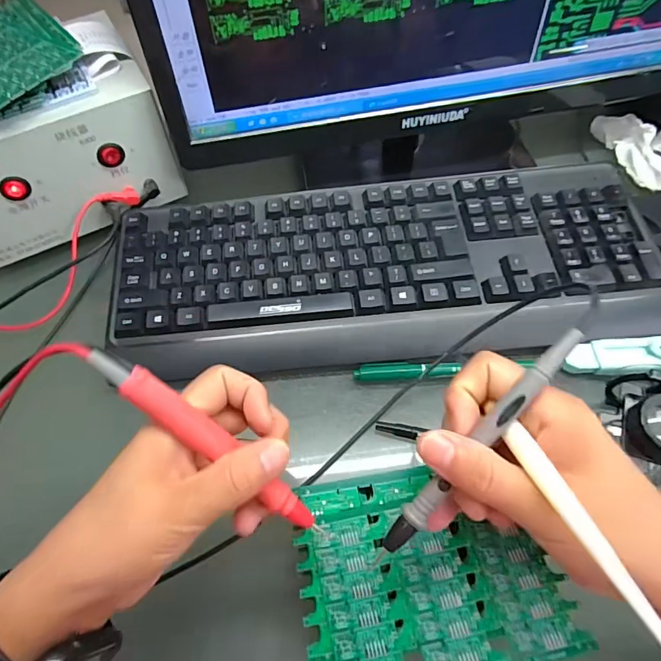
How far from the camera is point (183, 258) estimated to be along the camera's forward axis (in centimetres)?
36.4

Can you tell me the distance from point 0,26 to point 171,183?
0.582ft

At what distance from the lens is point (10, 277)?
0.412m

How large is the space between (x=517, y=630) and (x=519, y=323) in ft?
0.679

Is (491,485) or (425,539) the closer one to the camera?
(491,485)

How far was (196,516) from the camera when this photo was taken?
0.617ft

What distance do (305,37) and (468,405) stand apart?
0.518 m

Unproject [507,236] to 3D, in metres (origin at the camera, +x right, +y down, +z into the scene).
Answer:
(0.141, -0.076, 0.374)

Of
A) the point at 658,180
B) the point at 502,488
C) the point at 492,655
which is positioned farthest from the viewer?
the point at 658,180

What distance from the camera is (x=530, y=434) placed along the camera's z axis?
206mm

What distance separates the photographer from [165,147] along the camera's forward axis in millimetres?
391

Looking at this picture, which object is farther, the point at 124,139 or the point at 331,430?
the point at 124,139

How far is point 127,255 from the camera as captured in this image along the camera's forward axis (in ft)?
1.202

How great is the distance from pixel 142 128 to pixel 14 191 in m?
0.116

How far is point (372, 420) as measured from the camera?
12.89 inches

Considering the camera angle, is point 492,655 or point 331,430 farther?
point 331,430

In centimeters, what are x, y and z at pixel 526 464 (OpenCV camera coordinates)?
(8.1, 5.6, 19.6)

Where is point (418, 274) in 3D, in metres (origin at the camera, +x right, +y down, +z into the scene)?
(0.067, -0.044, 0.357)

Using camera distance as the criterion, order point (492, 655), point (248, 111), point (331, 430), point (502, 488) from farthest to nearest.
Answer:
point (248, 111) → point (331, 430) → point (492, 655) → point (502, 488)

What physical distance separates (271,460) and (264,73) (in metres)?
0.529

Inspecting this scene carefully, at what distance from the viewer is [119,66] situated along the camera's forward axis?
1.161 ft

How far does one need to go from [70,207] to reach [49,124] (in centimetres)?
7.9

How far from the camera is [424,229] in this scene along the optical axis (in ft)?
1.227
